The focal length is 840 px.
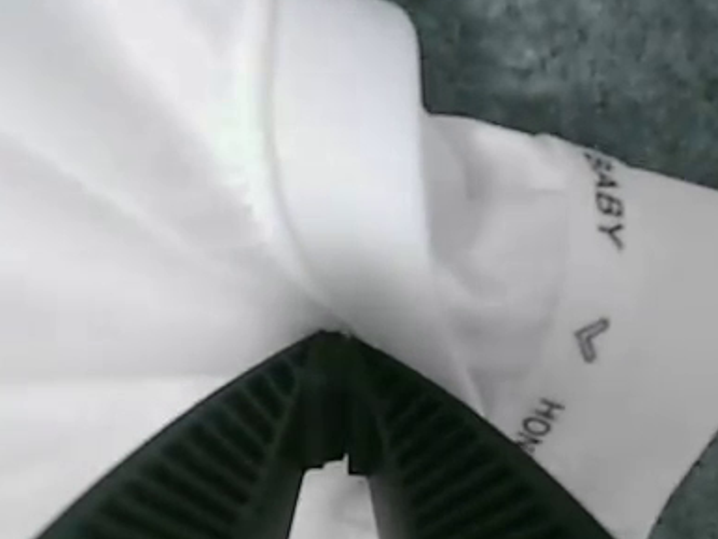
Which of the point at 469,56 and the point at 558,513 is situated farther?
the point at 469,56

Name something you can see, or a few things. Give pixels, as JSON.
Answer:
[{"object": "white shirt", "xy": [71, 206]}]

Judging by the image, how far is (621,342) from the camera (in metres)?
0.127

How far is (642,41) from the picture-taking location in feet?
0.393

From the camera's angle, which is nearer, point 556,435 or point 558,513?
point 558,513

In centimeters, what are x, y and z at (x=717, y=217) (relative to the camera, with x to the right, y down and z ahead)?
(5.4, -0.8, 12.7)

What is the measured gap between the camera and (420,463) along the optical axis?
4.07 inches

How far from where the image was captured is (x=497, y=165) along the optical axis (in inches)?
4.76

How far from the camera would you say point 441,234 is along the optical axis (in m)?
0.123

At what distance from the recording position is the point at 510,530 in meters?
0.093

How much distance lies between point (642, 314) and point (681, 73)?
0.036 m

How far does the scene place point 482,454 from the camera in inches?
4.09

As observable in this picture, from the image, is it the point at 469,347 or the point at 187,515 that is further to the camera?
the point at 469,347

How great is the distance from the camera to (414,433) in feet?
0.355

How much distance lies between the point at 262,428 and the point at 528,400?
0.044m

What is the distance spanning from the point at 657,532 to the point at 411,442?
0.062 metres

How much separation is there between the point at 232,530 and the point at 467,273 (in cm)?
5.1

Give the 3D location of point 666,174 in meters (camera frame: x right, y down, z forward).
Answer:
(0.046, -0.014, 0.126)
